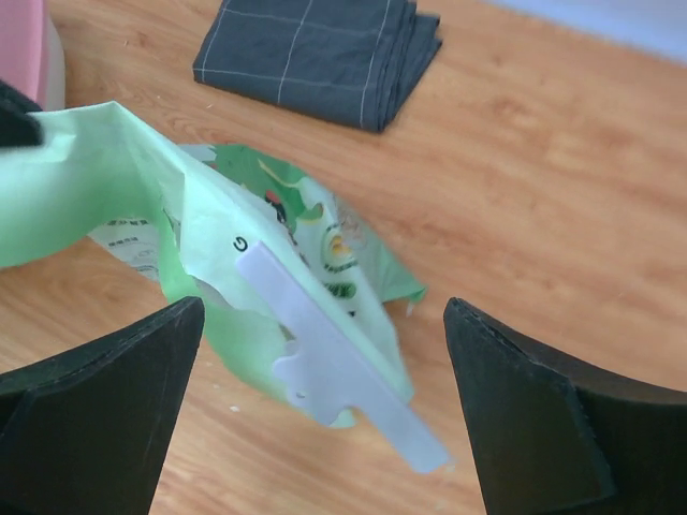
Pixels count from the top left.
1. Is the bag at (140, 182) at a distance of less than 30 centimetres from the tips of the gripper fingers? Answer yes or no.
yes
